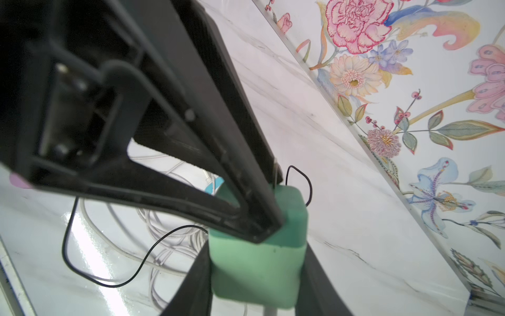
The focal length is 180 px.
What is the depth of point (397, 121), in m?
0.452
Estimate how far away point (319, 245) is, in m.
0.389
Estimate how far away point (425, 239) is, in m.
0.479
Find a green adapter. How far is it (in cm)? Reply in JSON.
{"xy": [256, 271], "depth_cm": 7.3}
